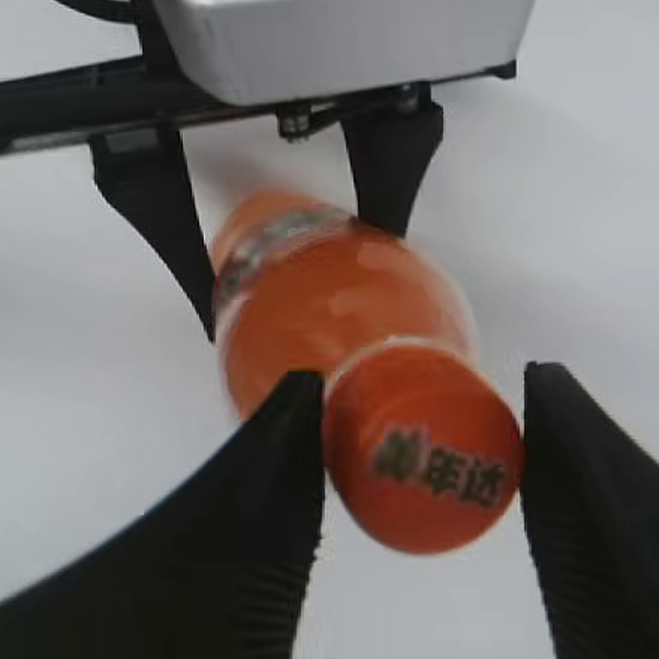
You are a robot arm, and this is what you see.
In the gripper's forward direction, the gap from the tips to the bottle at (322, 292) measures 4.8 centimetres.
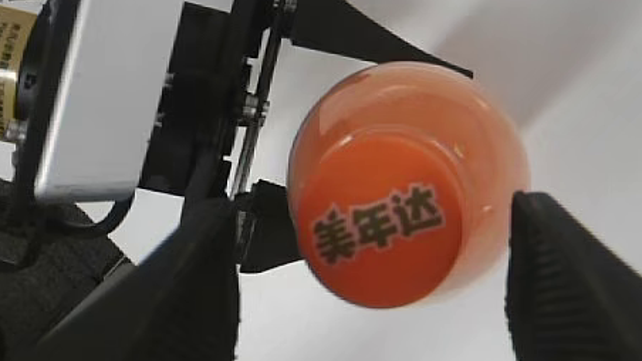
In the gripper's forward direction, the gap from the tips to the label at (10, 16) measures 12.0 centimetres.
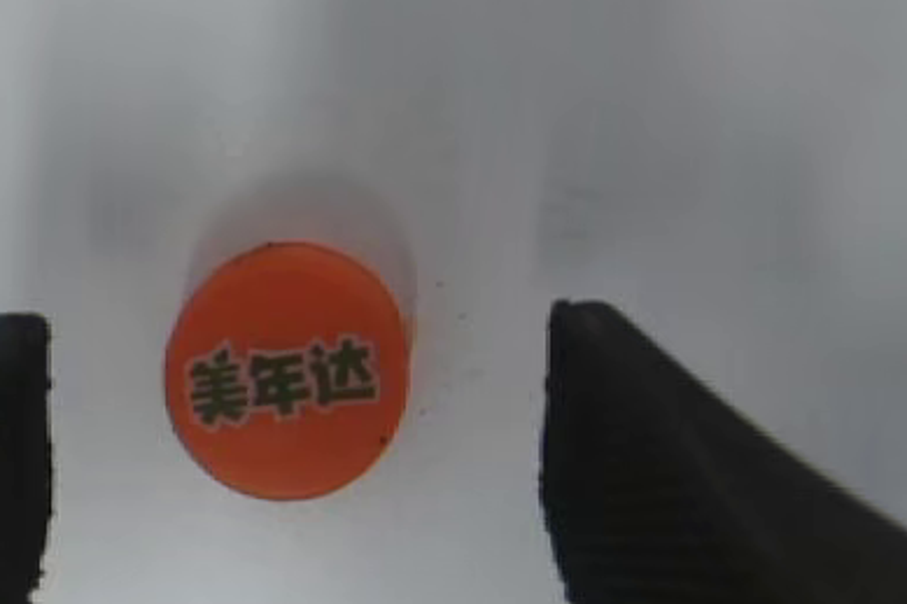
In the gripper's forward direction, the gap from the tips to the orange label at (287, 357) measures 1.6 centimetres.
